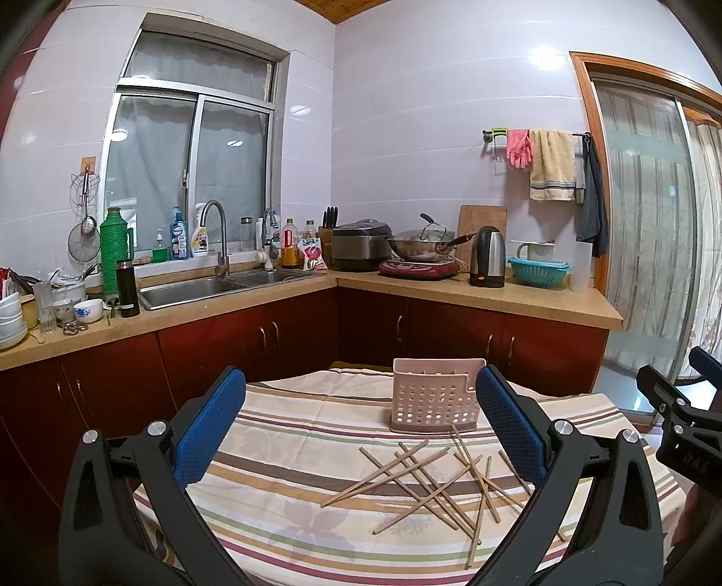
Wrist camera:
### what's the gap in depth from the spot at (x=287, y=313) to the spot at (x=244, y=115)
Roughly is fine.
0.4 m.

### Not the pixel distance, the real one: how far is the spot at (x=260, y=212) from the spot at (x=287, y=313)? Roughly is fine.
1.0 m.

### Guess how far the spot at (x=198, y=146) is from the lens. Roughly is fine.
1.3 m.

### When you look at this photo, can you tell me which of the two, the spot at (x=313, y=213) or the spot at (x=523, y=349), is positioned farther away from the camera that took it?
The spot at (x=313, y=213).

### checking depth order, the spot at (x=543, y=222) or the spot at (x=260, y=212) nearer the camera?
The spot at (x=543, y=222).

